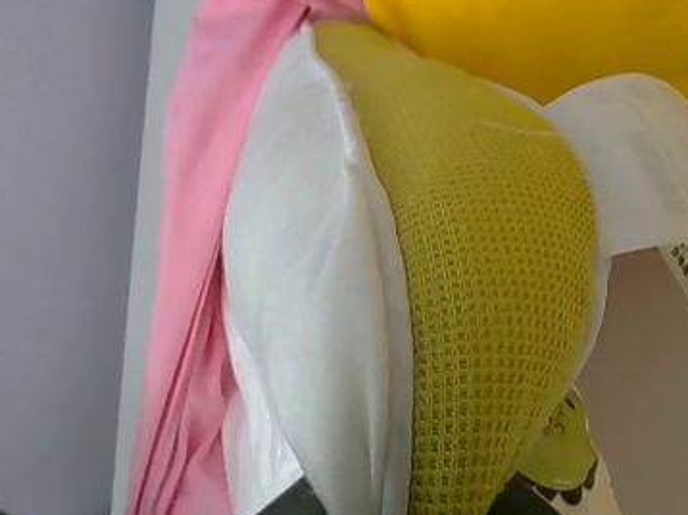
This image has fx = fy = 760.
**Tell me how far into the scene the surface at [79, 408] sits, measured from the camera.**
Approximately 0.925 m.

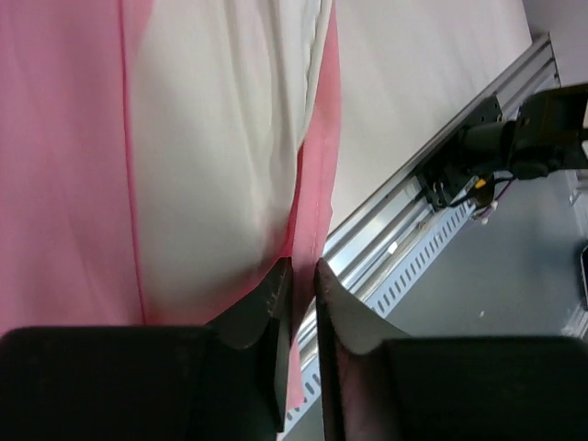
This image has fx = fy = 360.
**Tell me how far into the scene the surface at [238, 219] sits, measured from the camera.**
Approximately 0.171 m.

